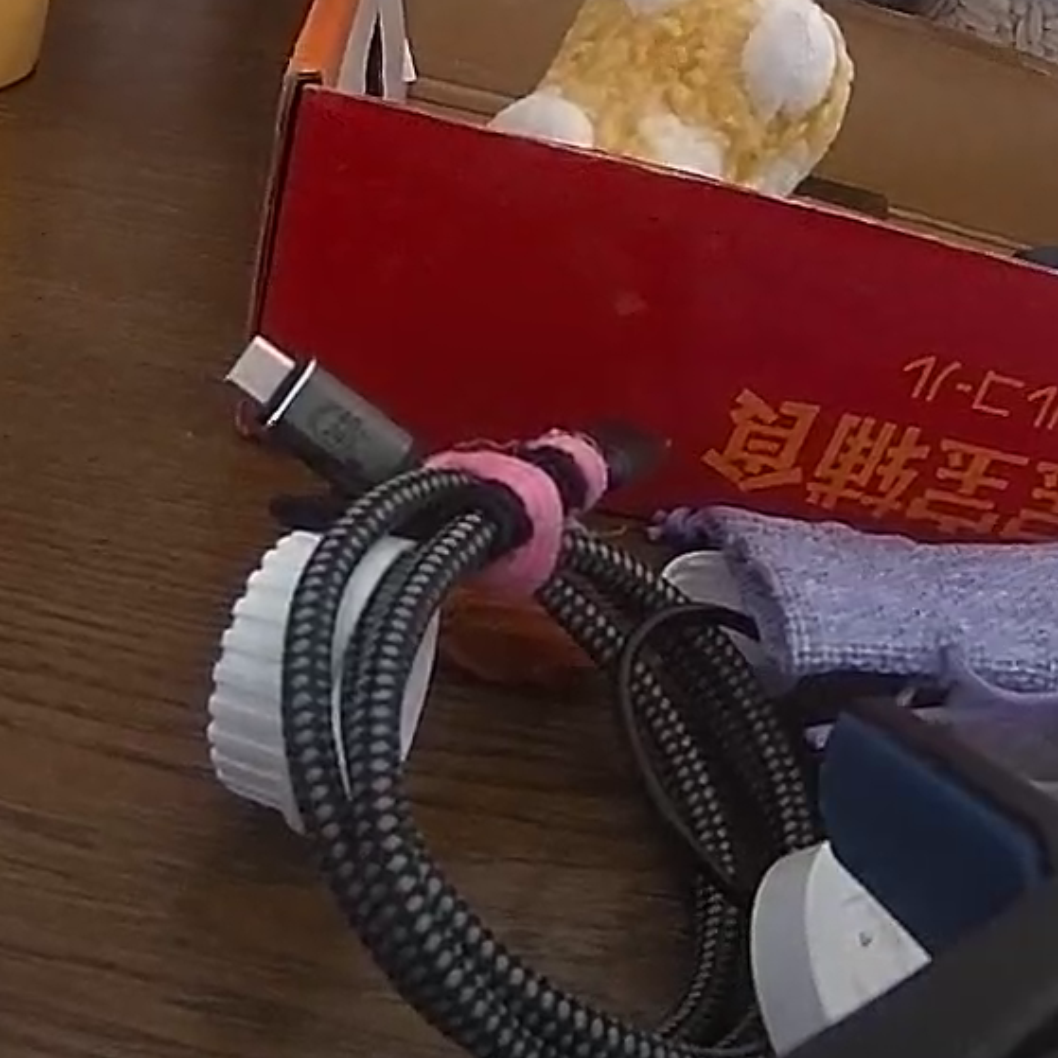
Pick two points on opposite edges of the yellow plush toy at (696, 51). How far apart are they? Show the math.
True size ≈ 6.0 cm
Opposite edges: (569, 22), (851, 88)
Size in the image = √((851 − 569)² + (88 − 22)²) = 290 px
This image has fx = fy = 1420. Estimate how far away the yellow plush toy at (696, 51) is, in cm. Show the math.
Distance = focal length × true size / size in the image = 1420 × 6.0 / 290 = 29.4 cm
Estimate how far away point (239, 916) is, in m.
0.173
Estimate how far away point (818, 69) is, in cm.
27.2
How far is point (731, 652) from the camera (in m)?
0.191
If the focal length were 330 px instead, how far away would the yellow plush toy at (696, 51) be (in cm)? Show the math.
Distance = focal length × true size / size in the image = 330 × 6.0 / 290 = 6.8 cm
